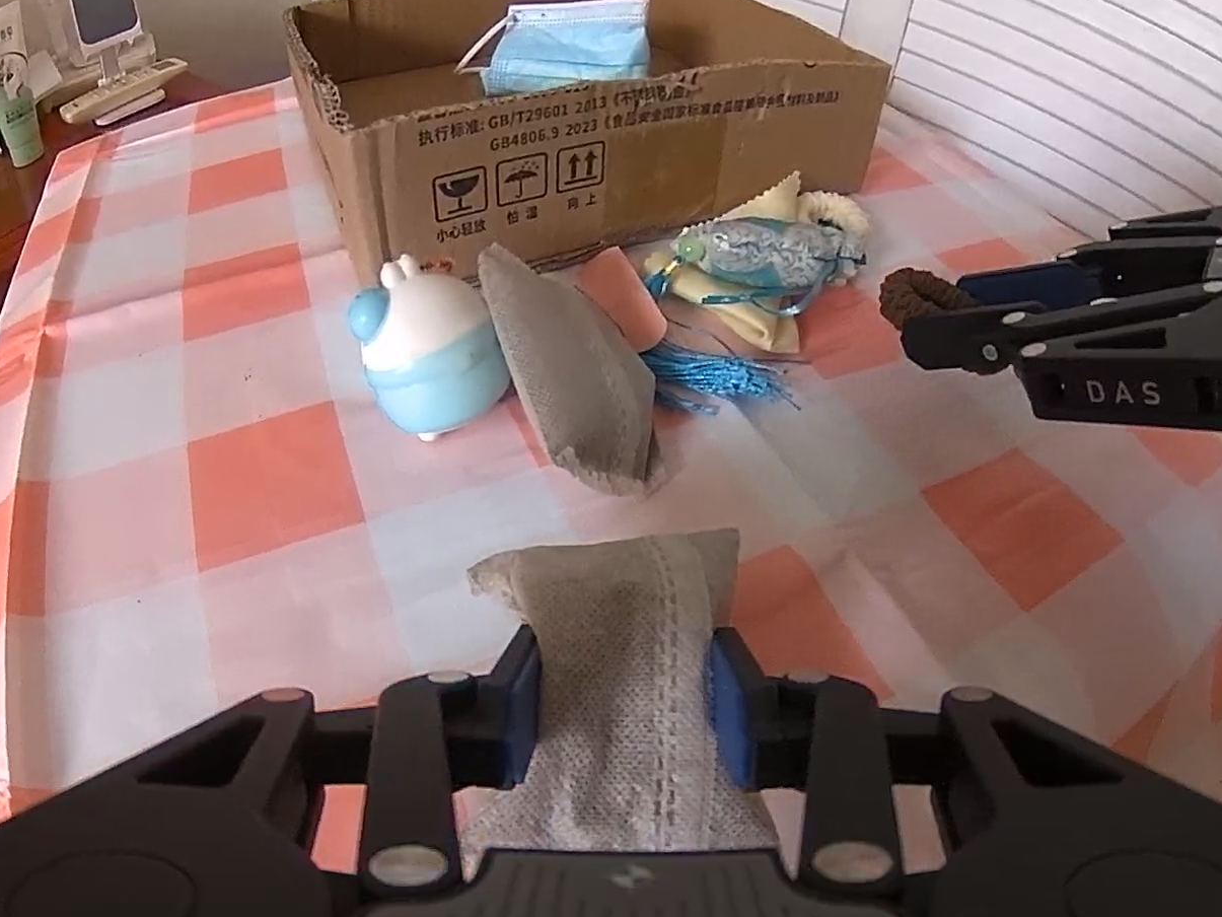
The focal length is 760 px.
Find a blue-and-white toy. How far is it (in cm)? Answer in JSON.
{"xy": [427, 362], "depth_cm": 20.9}
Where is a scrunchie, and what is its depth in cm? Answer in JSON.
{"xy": [919, 291], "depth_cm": 24.0}
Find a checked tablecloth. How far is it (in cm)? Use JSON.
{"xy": [234, 474], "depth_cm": 22.0}
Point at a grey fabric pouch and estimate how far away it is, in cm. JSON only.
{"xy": [609, 595], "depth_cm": 15.1}
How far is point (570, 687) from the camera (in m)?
0.141
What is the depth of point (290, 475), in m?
0.223
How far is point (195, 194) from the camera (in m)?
0.334
